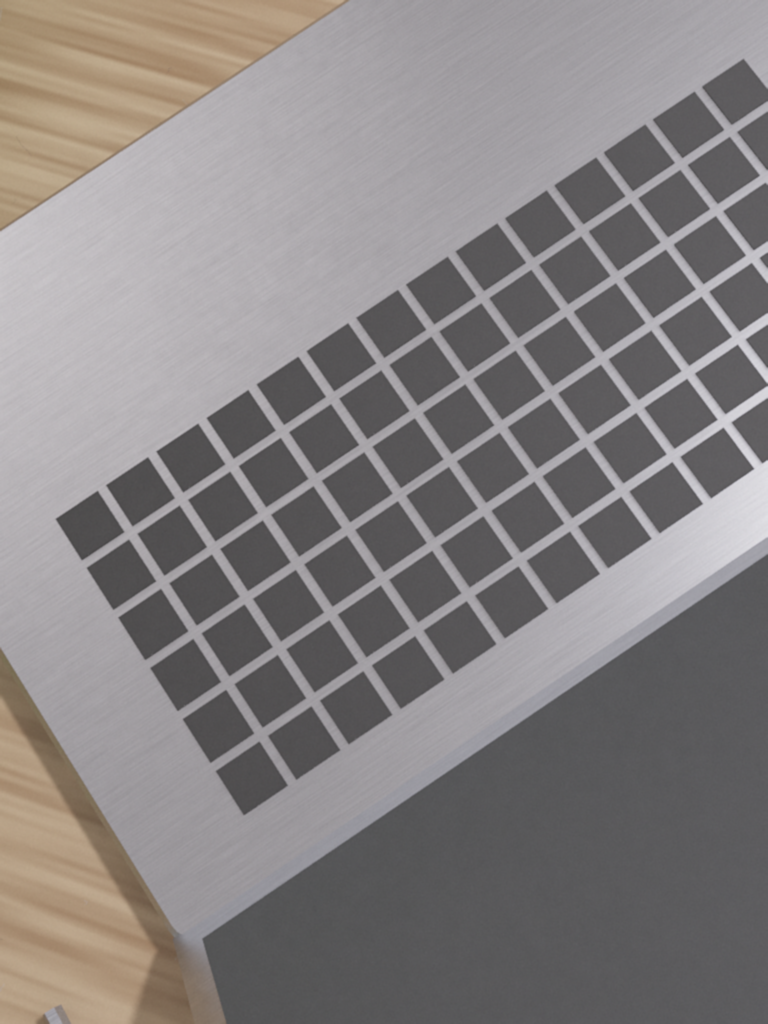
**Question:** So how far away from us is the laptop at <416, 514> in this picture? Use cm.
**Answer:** around 59.1cm

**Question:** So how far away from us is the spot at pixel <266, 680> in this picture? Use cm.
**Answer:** around 58.3cm

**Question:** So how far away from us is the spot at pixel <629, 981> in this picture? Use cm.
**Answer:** around 44.2cm

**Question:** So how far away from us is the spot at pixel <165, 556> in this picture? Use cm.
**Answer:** around 59.5cm

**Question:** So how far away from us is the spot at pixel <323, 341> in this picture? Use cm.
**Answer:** around 60.5cm

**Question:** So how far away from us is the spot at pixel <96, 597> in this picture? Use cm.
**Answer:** around 59.5cm

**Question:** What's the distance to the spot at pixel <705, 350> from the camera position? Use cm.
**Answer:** around 59.1cm

